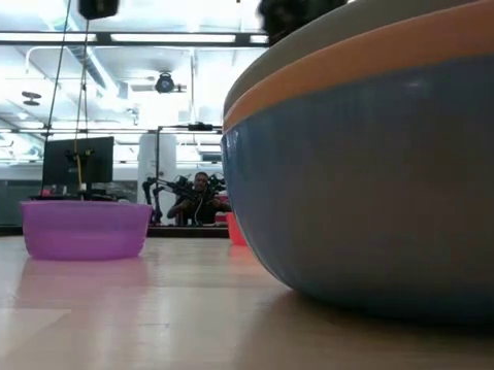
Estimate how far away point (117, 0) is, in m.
0.513
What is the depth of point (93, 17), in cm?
50.3
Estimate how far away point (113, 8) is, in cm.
52.5
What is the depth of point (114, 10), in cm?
52.6
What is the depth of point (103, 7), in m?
0.524
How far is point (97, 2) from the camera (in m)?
0.501
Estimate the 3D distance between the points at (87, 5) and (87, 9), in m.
0.006
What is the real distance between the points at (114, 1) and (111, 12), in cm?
1.7
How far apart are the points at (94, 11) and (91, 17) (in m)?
0.013
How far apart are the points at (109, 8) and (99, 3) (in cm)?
2.8
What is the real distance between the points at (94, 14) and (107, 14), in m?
0.023
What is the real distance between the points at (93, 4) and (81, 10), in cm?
2.7
